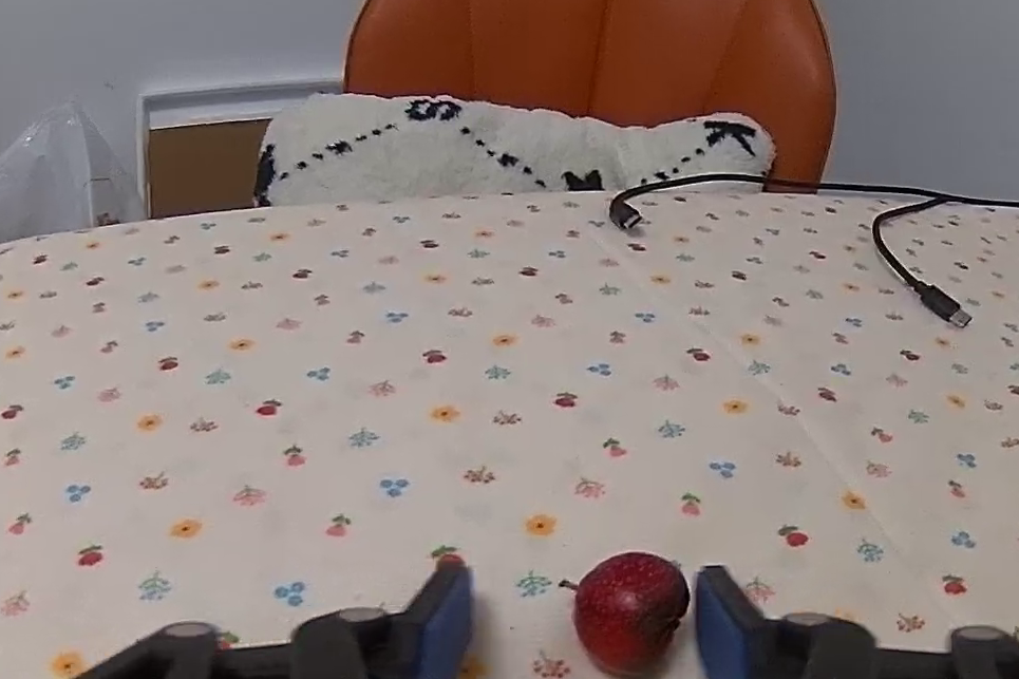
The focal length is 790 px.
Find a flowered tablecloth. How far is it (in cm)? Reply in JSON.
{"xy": [384, 380], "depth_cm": 23.6}
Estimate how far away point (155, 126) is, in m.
1.24
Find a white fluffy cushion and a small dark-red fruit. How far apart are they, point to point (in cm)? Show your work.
White fluffy cushion: at (511, 153), depth ~ 67.3 cm
Small dark-red fruit: at (633, 615), depth ~ 15.0 cm
Gap across the image ~ 27.1 cm
Depth gap = 67.3 - 15.0 = 52.3 cm
Total distance = sqrt(gap across the image**2 + depth gap**2) = sqrt(27.1**2 + 52.3**2) = 58.9 cm
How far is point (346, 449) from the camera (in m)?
0.21
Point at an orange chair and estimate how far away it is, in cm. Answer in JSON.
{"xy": [596, 21], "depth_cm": 74.7}
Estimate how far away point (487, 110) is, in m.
0.68
